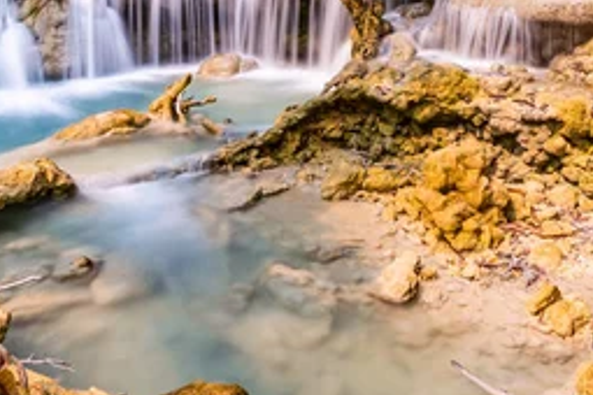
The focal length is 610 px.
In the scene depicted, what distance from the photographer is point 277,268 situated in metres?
4.26

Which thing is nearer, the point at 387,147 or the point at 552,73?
the point at 387,147

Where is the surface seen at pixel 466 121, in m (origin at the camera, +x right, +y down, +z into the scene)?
(1.49, -0.68, 5.26)

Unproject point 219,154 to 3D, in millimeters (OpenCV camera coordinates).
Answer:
(-710, -434, 5715)

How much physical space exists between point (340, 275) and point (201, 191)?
5.71 ft

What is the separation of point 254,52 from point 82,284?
7405 millimetres

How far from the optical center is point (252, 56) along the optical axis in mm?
10729

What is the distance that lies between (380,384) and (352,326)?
0.50m

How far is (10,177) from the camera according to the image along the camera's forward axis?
485 centimetres

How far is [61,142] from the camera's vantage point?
6.39 metres

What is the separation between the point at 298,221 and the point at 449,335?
5.39ft

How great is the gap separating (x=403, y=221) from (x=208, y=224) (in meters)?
1.51

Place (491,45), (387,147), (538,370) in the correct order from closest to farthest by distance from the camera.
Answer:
(538,370) → (387,147) → (491,45)

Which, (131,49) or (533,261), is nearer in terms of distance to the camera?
(533,261)

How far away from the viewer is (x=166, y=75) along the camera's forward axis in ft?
34.3

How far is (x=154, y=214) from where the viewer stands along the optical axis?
500cm

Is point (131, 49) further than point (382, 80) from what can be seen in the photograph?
Yes

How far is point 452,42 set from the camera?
26.9 feet

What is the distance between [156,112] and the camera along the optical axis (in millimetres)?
7002

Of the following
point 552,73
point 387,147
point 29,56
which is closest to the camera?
point 387,147

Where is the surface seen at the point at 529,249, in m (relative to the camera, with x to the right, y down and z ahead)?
(1.57, 0.33, 4.18)

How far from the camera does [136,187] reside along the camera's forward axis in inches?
212

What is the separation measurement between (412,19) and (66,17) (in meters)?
5.77
